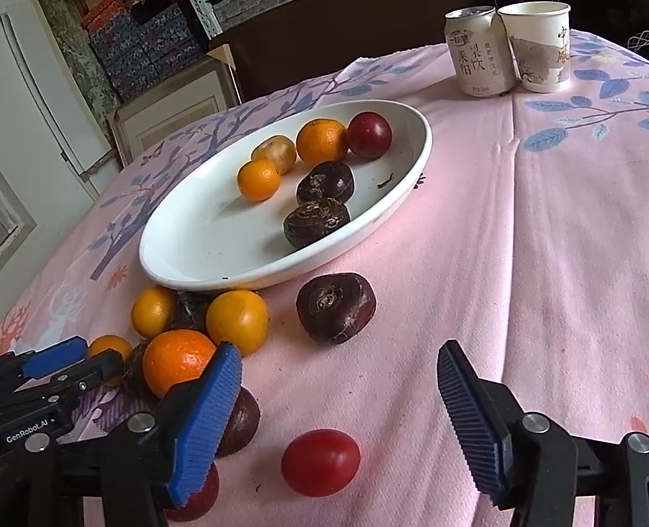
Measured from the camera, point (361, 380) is eighteen centimetres away.
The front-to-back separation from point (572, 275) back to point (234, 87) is ninety-nine centimetres.
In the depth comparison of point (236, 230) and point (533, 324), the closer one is point (533, 324).
